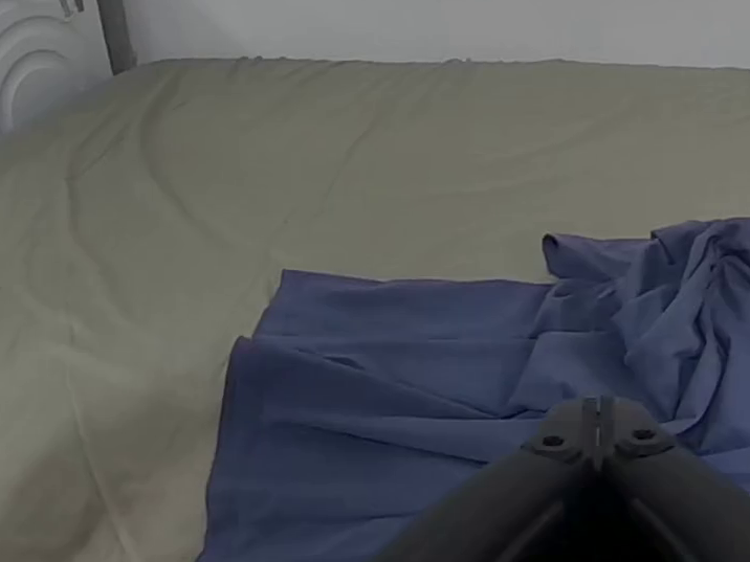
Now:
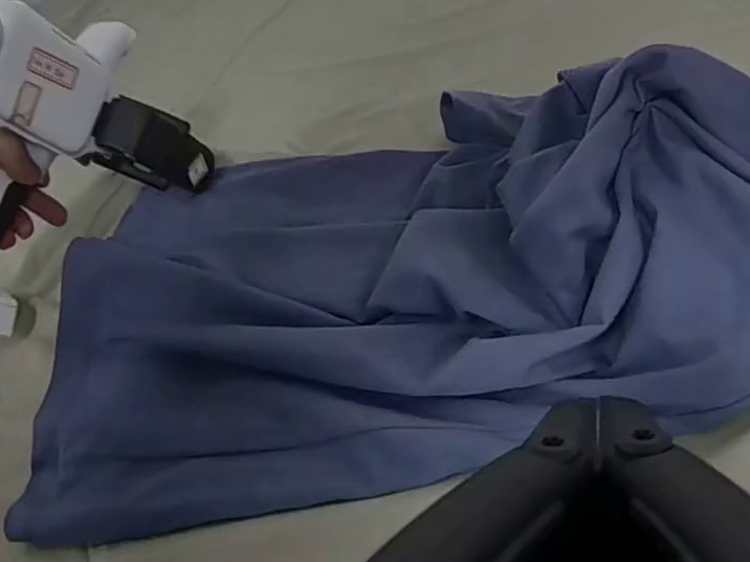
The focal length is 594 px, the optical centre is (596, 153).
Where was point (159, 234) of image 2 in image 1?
[305, 335]
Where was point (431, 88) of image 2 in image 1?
[522, 225]
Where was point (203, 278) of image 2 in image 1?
[363, 378]
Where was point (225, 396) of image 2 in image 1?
[397, 471]
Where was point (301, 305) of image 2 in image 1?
[450, 402]
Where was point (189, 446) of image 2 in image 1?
[369, 509]
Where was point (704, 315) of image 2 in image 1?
out of view
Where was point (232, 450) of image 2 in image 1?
[409, 512]
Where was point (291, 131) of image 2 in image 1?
[407, 254]
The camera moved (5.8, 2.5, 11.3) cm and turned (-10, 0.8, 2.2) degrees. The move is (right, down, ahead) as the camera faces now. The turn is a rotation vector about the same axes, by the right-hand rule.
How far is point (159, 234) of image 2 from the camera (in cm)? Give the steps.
Match in image 1: (305, 335)
Lens distortion: too large to triangulate
Estimated depth ≈ 33.1 cm
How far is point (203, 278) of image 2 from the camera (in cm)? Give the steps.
Match in image 1: (363, 378)
Lens distortion: too large to triangulate
Estimated depth ≈ 28.6 cm
